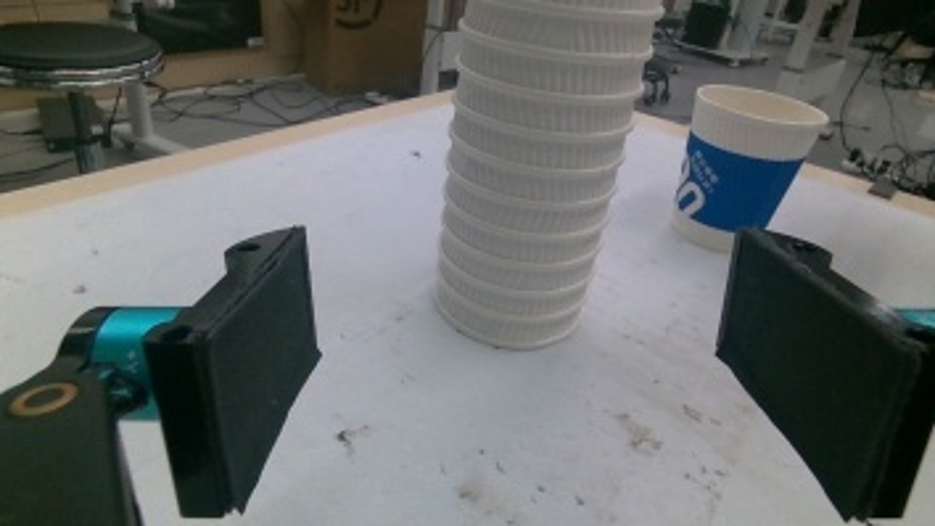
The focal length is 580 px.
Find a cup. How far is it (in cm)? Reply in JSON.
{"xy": [756, 128], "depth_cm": 32.7}
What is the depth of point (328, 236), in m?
0.336
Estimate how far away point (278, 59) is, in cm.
270.0
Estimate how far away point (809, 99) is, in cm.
269.0
